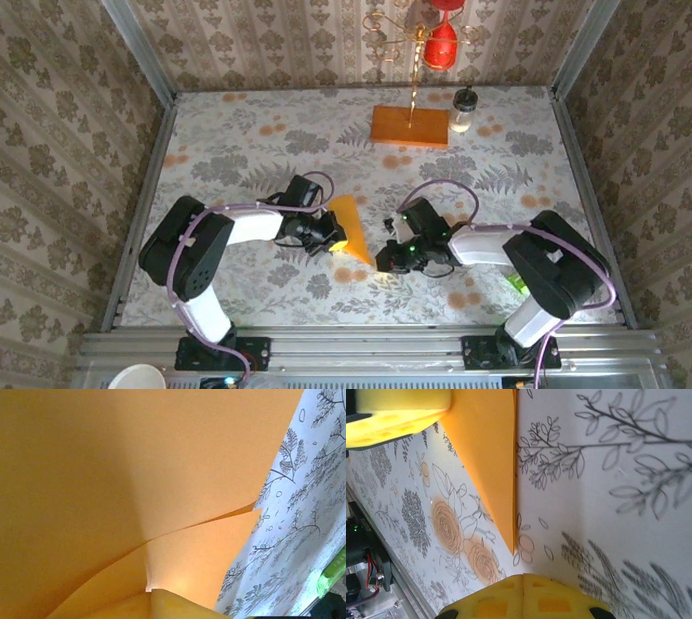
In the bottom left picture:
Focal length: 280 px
- Gripper-view vertical move to the folded paper at <91, 457>: Up.
- the folded paper at <91, 457> side-to-side offset: 12 mm to the left.
